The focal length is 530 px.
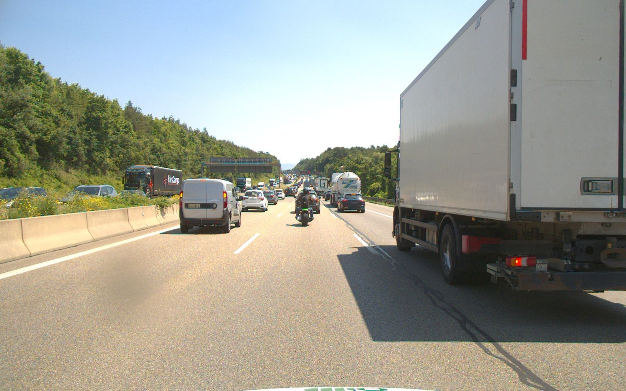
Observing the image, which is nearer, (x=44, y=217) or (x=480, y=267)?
(x=480, y=267)

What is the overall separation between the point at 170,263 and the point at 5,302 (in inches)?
160

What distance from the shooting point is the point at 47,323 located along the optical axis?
19.3ft

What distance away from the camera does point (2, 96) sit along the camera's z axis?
64.1 meters

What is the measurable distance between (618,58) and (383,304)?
13.1ft

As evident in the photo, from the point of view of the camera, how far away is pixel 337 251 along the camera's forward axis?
1350 centimetres

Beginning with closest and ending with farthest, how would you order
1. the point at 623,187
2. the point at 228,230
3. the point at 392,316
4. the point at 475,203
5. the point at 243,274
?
1. the point at 623,187
2. the point at 392,316
3. the point at 475,203
4. the point at 243,274
5. the point at 228,230

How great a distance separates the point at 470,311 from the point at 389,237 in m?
11.0

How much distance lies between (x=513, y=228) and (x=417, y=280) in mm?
1857

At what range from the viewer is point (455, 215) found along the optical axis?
8610 mm

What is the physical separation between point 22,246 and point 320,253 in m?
6.72

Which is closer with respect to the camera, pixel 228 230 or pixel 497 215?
pixel 497 215

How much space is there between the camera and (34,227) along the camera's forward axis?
12259mm

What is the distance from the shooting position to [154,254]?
1254 centimetres

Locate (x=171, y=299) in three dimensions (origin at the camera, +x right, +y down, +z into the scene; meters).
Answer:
(-2.07, 1.44, 7.43)

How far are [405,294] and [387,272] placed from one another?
221cm

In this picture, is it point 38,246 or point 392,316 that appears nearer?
point 392,316

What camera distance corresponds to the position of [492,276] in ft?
27.2

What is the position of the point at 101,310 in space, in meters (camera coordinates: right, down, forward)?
(-2.74, 1.43, 6.68)

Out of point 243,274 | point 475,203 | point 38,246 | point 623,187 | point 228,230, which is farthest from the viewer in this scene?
point 228,230

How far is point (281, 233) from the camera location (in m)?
18.8

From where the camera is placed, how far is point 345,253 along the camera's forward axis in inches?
517

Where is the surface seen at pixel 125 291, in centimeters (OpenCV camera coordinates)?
(-291, 142, 794)
